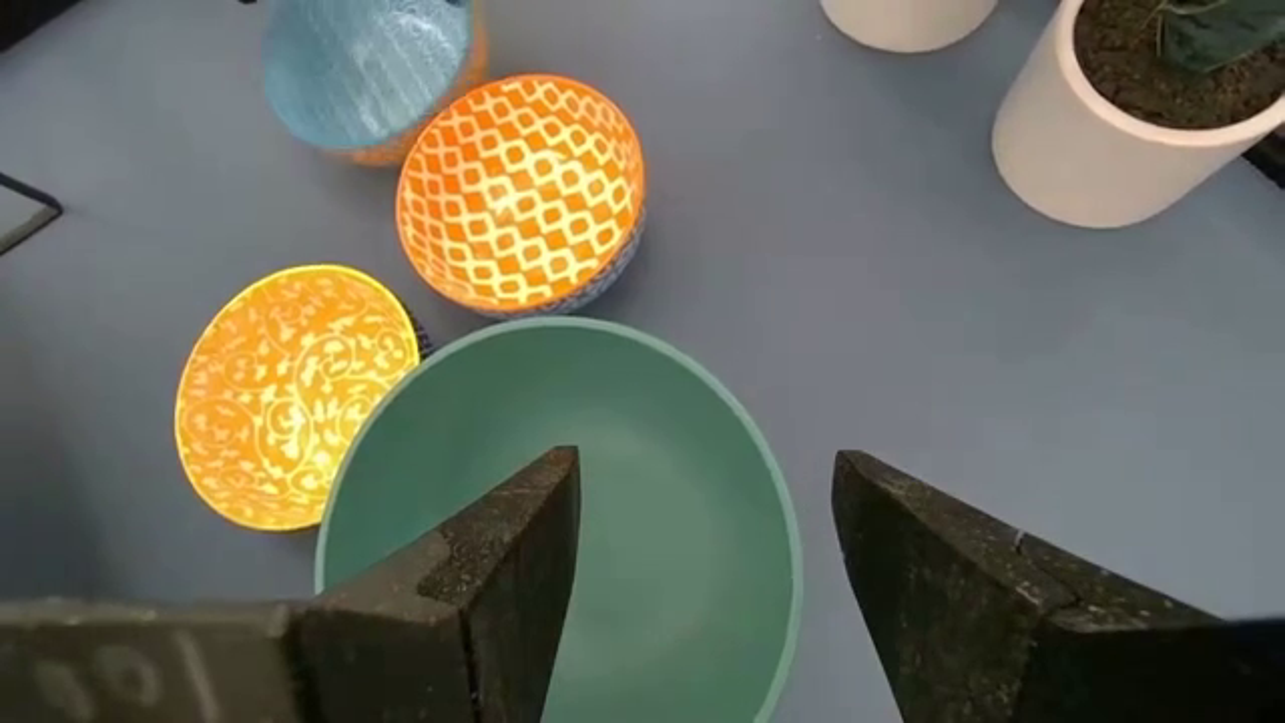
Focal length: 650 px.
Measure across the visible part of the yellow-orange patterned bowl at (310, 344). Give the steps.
Actual span ≈ 12.0 cm
Edge pixels: (210, 505), (360, 271)
Span in the image = √((360 - 210)² + (505 - 271)²) = 278 px
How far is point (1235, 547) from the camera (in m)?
0.27
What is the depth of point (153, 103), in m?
0.42
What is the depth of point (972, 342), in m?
0.31
